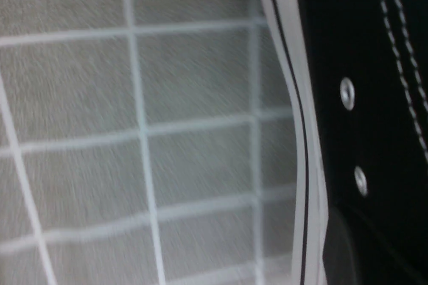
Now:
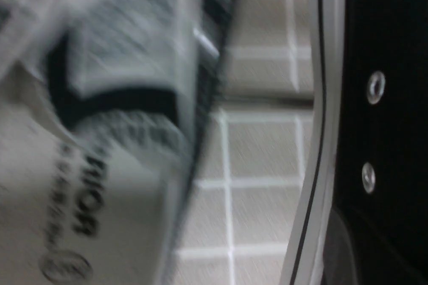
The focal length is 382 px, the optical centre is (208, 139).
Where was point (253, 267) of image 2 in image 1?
out of view
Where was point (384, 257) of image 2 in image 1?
on the gripper
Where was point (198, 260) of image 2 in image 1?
out of view
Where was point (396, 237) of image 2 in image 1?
on the gripper
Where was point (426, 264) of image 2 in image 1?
on the gripper
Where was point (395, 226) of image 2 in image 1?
on the gripper
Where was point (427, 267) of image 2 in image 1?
on the gripper
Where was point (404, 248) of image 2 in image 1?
on the gripper
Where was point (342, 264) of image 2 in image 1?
on the gripper
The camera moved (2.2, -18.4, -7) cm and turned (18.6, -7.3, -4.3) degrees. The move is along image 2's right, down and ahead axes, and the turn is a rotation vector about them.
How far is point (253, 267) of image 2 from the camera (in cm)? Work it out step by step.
Match in image 1: out of view, so can't triangulate
Depth by eye ≈ 23.7 cm
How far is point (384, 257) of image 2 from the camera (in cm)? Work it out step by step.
Match in image 1: it moves with the camera, so can't triangulate
Depth by eye ≈ 8.9 cm
